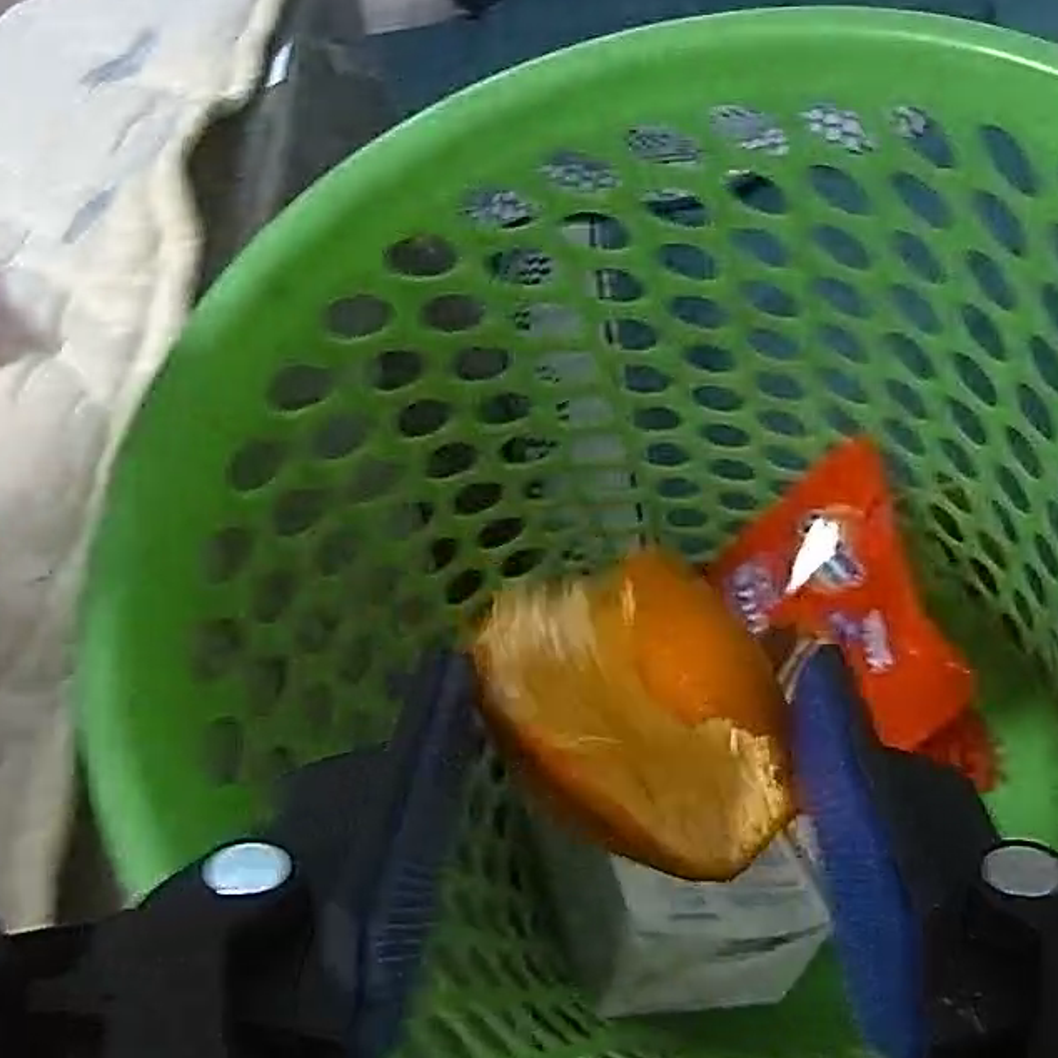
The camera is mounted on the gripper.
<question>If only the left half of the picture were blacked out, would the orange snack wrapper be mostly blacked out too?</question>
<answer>no</answer>
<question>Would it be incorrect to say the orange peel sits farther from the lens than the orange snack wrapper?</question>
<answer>yes</answer>
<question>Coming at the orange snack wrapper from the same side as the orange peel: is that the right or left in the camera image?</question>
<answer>left</answer>
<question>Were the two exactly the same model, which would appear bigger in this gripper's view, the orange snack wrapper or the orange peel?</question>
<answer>the orange peel</answer>
